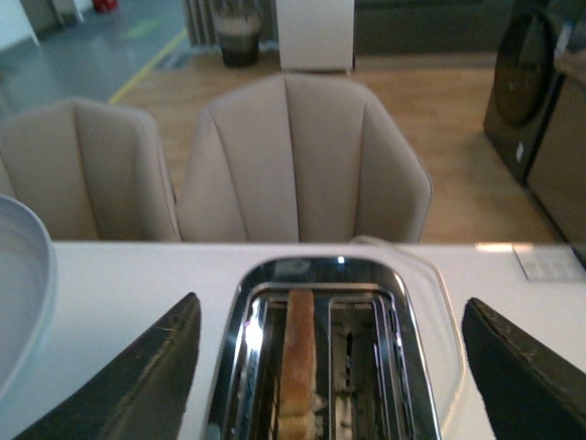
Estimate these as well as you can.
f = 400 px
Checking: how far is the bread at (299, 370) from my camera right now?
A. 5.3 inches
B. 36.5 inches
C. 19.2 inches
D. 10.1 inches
D. 10.1 inches
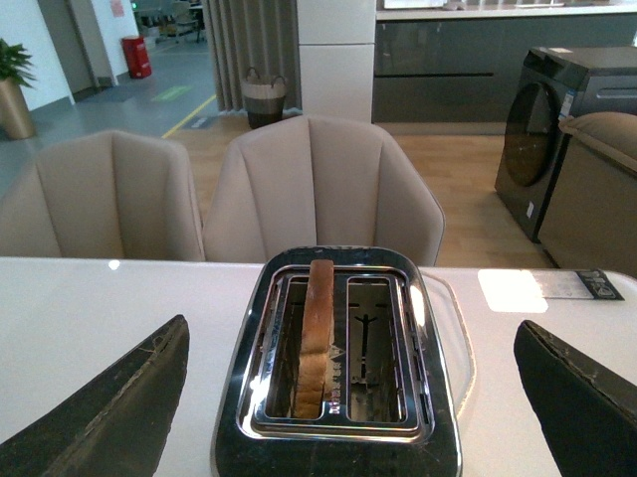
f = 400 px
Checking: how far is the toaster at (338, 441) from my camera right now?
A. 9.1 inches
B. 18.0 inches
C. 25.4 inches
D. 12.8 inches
A. 9.1 inches
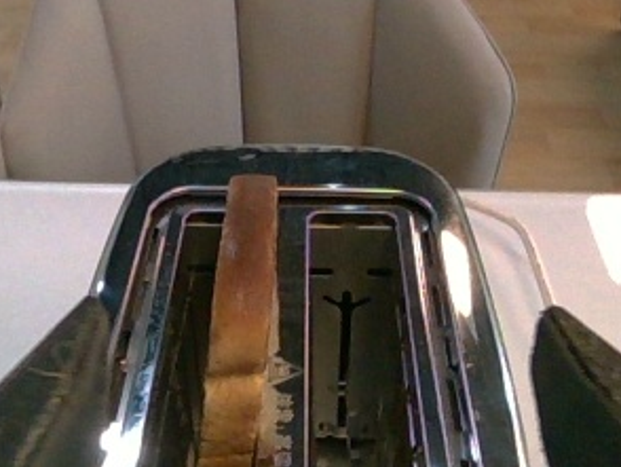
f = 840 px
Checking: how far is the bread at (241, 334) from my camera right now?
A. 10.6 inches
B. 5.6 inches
A. 10.6 inches
